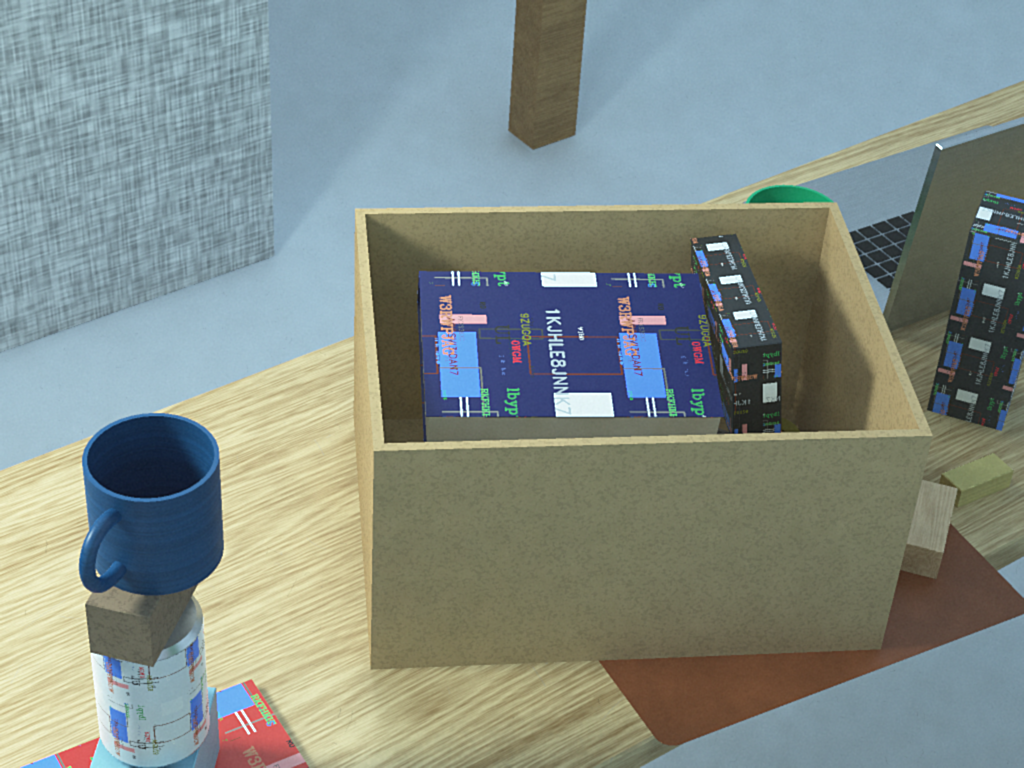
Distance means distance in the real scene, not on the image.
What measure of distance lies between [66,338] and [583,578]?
5.451 ft

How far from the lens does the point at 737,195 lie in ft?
6.778

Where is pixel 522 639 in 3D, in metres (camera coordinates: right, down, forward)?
(0.008, 0.194, 1.519)

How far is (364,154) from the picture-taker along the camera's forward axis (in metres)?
3.408

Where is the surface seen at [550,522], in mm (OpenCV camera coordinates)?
(28, 100, 1446)

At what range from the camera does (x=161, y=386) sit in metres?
2.895

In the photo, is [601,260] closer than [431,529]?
No

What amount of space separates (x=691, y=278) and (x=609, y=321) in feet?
0.280

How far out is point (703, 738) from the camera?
2.427 m

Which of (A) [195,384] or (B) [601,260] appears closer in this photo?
(B) [601,260]

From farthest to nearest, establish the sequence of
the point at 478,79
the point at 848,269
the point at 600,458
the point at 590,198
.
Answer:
the point at 478,79 → the point at 590,198 → the point at 848,269 → the point at 600,458

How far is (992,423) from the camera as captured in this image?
70.35 inches

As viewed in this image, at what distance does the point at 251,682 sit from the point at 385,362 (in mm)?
336

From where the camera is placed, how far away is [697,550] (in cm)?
147.9

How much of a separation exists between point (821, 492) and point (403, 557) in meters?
0.308

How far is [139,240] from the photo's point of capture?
2.973 m

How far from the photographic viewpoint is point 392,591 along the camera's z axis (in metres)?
1.473
